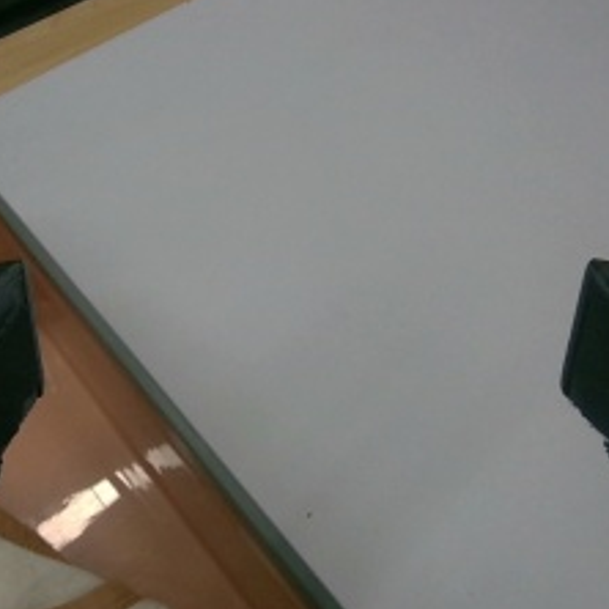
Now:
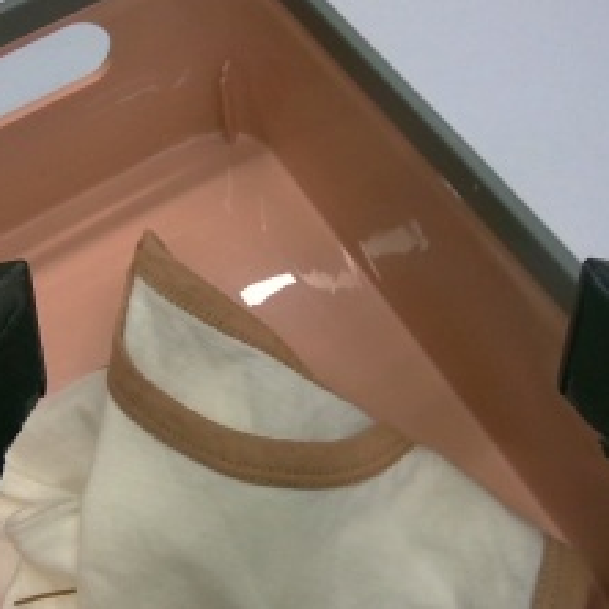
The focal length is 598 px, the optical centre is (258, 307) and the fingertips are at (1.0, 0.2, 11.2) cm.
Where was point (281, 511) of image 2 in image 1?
out of view
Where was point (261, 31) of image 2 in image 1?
[1, 245]
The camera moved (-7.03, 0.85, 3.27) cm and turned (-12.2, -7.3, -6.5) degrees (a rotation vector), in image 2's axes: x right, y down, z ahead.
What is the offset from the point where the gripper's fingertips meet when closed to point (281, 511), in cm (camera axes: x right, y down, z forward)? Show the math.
In image 1: out of view, so can't triangulate
Estimated depth ≈ 16.8 cm
Right of the camera = (x - centre x) · depth / focal length = (281 - 258) · 16.8 / 598 = 0.6 cm
Down from the camera = (y - centre y) · depth / focal length = (511 - 307) · 16.8 / 598 = 5.7 cm
From the fingertips = (right, down, depth) - fingertips = (0.6, 5.7, 16.8) - (1.0, 0.2, 11.2) = (-0.4, 5.5, 5.6) cm
Between the fingers? no
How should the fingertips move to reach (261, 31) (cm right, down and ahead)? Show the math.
In image 1: (1, 245)
Lens distortion: small
Without the rotation = (1, 245) rotated by (12.2, 7.3, 6.5) degrees = (93, 92)
Disparity in x = 93 - 261 = -168 px
Pixels from centre = 93 - 258 = -165 px
Depth = (focal length · move right - pixels from centre · move ahead) / disparity = (598 · (-7.03) - (-165) · 3.27) / (-168) = (-4203.94 - (-539.55)) / (-168) = -3664.39 / (-168) = 21.8 cm
Right of the camera = (x - centre x) · depth / focal length = (261 - 258) · 21.8 / 598 = 0.1 cm
Down from the camera = (y - centre y) · depth / focal length = (31 - 307) · 21.8 / 598 = -10.1 cm
From the fingertips = (right, down, depth) - fingertips = (0.1, -10.1, 21.8) - (1.0, 0.2, 11.2) = (-0.9, -10.3, 10.6) cm
Between the fingers? no
